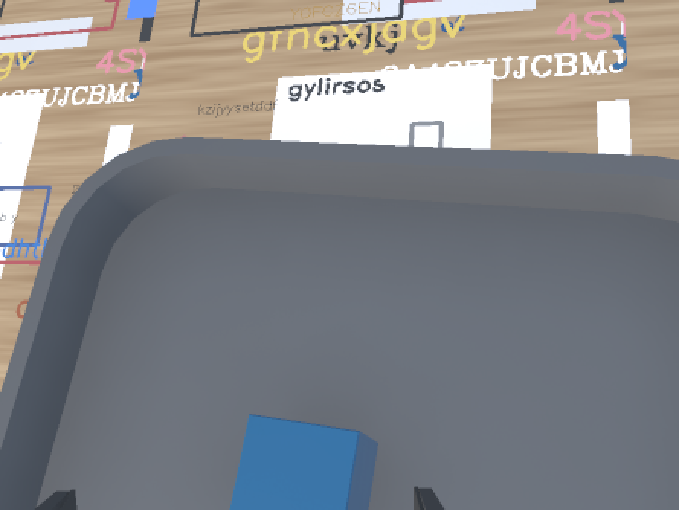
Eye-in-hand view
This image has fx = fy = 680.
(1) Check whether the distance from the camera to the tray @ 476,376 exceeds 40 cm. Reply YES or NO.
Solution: NO
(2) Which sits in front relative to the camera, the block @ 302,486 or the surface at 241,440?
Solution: The block @ 302,486
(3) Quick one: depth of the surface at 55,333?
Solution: 23.5 cm
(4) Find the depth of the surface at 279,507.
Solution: 18.1 cm
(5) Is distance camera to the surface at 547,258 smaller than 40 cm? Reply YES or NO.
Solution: YES
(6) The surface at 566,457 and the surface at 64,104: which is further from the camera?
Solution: The surface at 64,104
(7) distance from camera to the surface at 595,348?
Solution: 21.1 cm
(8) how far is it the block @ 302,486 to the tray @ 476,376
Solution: 6.7 cm
